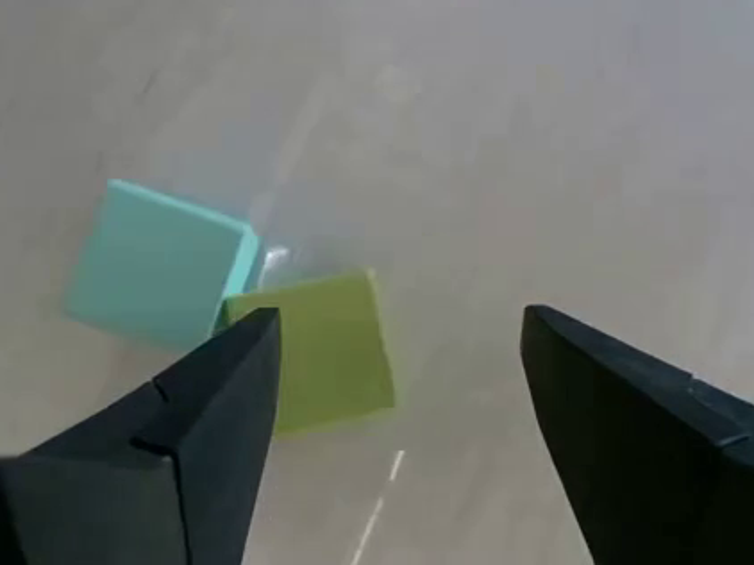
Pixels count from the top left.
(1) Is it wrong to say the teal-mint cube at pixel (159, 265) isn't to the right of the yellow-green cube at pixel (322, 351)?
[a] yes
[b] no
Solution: b
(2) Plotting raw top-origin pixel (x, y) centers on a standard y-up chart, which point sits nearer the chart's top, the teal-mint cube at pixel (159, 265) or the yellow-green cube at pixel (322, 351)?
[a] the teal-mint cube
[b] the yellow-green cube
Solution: b
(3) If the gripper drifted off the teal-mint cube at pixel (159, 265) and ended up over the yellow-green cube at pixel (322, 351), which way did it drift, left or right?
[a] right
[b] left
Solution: a
